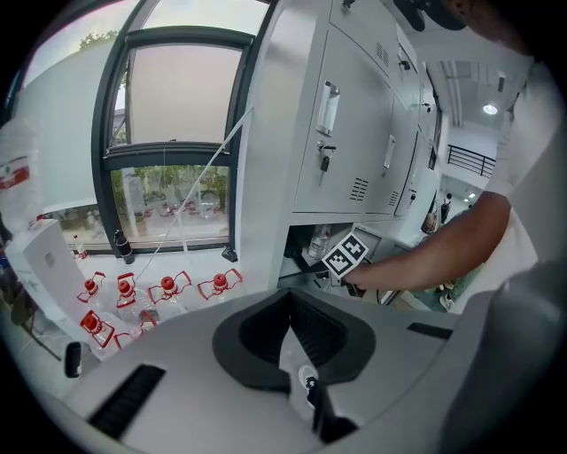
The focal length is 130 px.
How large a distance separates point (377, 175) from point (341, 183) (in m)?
0.178

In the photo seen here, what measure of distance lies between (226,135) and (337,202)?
2.669 feet

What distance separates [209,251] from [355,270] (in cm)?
102.8

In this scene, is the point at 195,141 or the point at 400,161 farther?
the point at 195,141

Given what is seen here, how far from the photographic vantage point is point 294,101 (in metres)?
0.194

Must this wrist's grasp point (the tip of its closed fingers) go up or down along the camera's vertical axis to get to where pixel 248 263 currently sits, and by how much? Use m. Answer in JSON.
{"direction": "down", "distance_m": 0.114}

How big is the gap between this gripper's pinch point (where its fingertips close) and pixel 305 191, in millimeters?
207

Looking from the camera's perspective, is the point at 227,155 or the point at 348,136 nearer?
the point at 348,136

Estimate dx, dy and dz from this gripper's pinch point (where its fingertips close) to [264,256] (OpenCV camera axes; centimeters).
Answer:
(-6.7, 3.5, 25.5)

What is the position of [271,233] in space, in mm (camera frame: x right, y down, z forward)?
(-33, 21, 312)

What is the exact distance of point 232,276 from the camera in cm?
70.2

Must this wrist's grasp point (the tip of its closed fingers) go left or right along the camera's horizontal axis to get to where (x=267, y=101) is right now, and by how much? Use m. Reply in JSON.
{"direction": "left", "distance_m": 0.064}

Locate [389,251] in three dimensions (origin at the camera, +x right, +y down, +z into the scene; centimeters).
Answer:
(33.0, 8.5, 36.0)

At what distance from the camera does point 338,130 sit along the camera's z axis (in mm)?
241

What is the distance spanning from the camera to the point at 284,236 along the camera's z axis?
0.303 metres

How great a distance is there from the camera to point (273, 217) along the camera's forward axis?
300 mm

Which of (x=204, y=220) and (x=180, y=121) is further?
(x=204, y=220)

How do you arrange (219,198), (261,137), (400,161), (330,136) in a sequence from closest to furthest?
(330,136), (261,137), (400,161), (219,198)

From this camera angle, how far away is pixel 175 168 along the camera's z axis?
675 millimetres

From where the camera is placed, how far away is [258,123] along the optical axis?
39.0 centimetres

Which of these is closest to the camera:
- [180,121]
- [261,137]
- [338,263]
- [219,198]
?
[338,263]

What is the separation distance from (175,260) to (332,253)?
3.335 ft

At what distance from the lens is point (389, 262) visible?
0.251 metres

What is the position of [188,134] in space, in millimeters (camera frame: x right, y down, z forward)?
(-596, -556, 619)

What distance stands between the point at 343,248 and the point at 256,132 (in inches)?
18.02

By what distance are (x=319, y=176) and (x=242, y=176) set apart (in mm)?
574

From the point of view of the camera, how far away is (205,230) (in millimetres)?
1015
